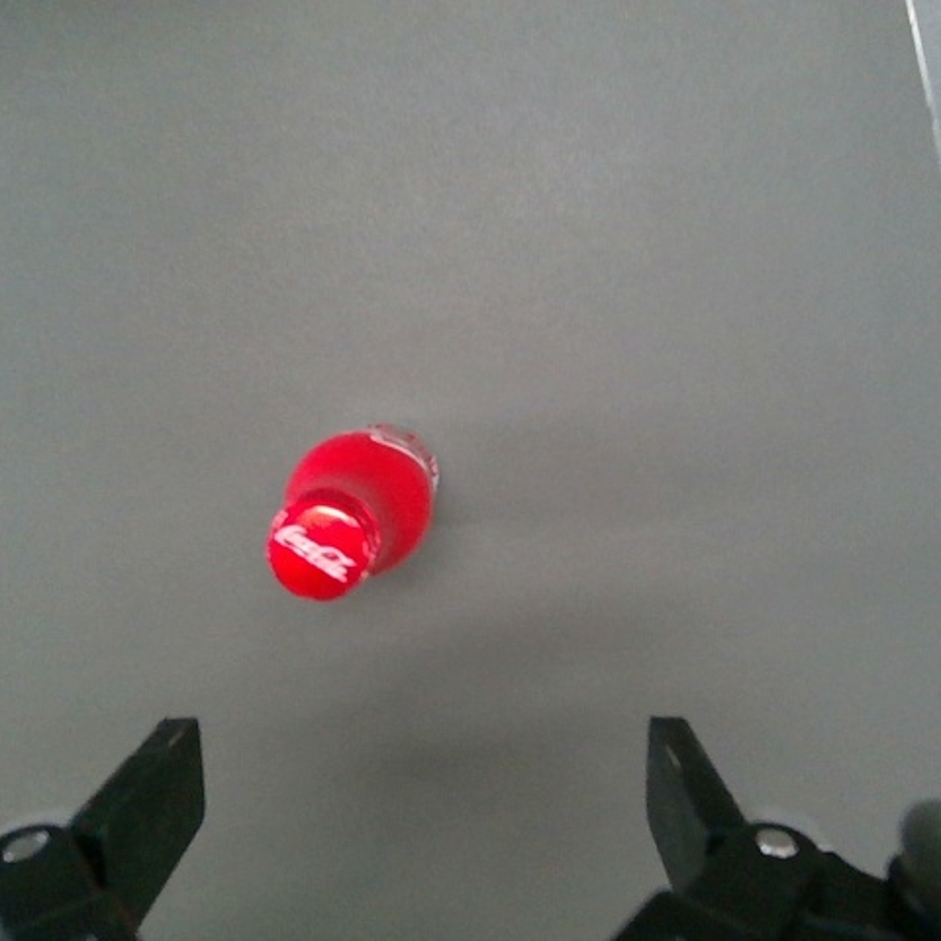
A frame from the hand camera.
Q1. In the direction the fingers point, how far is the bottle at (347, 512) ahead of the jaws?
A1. 4.1 cm

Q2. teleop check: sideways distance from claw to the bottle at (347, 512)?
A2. 2.0 cm to the left

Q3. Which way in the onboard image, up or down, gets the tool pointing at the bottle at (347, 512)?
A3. Up

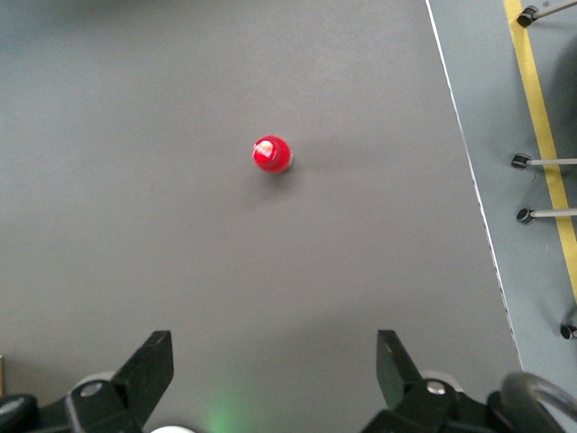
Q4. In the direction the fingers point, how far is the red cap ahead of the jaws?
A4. 30.4 cm

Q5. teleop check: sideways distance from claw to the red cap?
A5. 2.0 cm to the left

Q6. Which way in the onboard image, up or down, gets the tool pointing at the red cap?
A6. Up

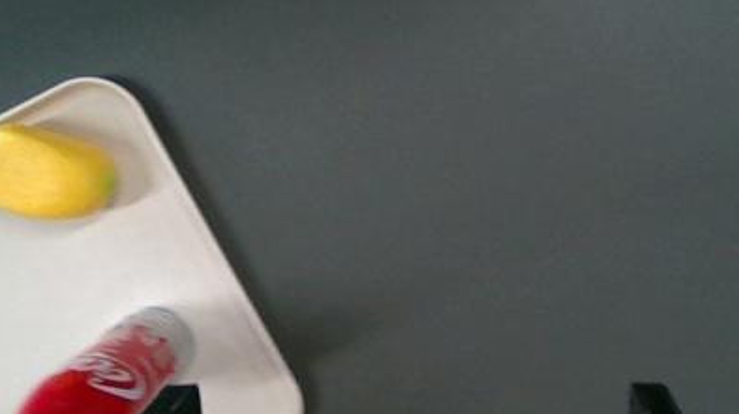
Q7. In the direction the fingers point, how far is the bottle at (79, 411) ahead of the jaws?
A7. 15.6 cm

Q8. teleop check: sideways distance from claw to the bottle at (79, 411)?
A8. 15.8 cm to the left

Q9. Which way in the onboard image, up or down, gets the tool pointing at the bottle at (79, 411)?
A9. Down

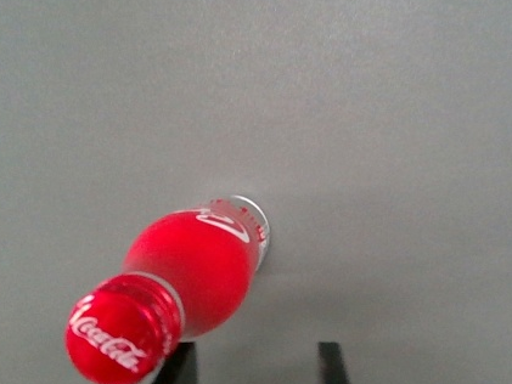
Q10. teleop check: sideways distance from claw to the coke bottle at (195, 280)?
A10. 1.7 cm to the left

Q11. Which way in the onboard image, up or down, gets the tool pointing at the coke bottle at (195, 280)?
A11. Up

